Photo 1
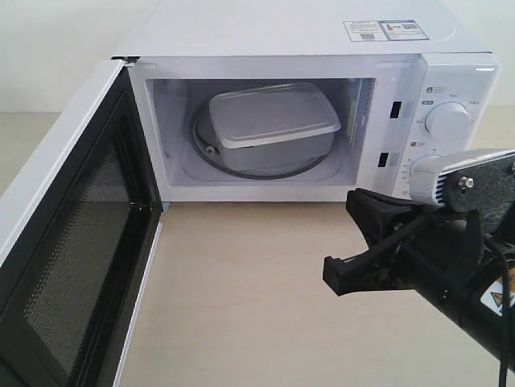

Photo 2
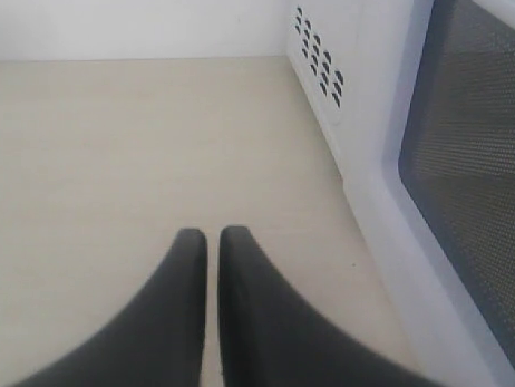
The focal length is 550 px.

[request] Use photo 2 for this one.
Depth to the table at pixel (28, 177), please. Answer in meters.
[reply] 0.454m
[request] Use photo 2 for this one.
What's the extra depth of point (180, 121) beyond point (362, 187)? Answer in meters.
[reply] 0.134m
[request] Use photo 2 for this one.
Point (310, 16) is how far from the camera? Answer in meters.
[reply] 0.516m
